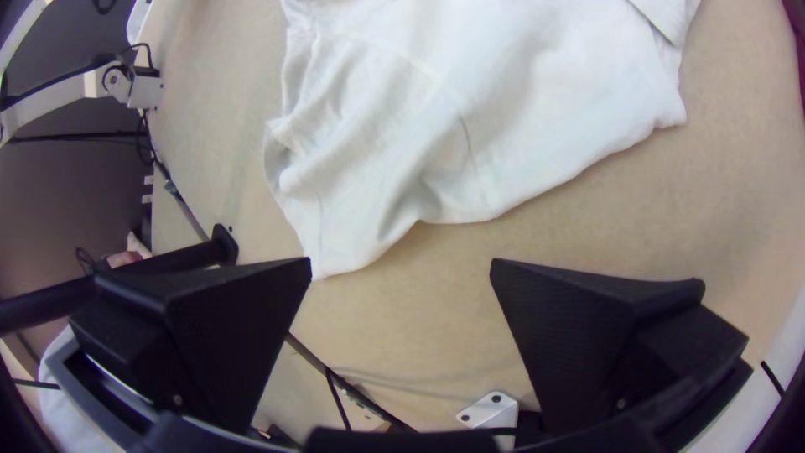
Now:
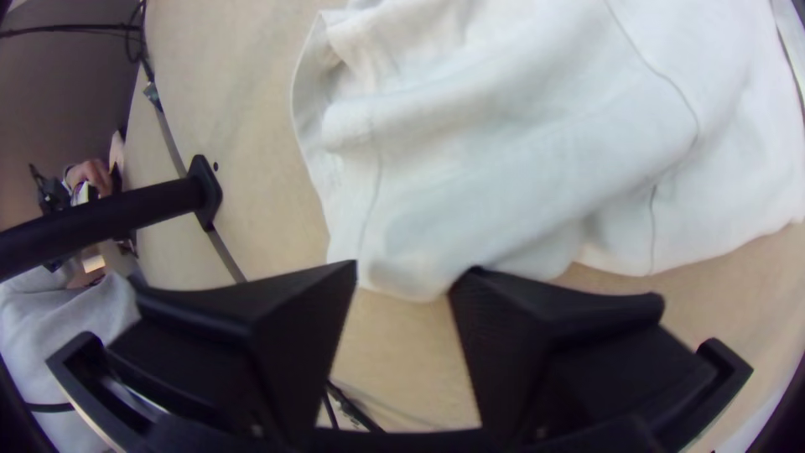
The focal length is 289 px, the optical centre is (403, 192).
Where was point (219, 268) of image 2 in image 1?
hidden
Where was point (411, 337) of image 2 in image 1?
[369, 309]
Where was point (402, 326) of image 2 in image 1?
[361, 302]
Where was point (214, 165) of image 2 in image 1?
[229, 228]
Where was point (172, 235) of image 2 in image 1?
hidden
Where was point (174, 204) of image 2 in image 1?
[199, 259]
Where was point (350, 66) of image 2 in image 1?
[290, 148]
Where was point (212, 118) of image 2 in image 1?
[222, 197]
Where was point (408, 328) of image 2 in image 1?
[365, 302]
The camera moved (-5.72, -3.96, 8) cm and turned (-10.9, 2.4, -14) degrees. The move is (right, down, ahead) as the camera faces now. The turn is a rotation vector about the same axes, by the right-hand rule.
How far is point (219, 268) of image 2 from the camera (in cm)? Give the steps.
Match in image 1: hidden, so can't triangulate
Estimated depth: about 21.1 cm
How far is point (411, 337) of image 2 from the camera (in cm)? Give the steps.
Match in image 1: (369, 309)
Lens distortion: too large to triangulate
Estimated depth: about 14.5 cm
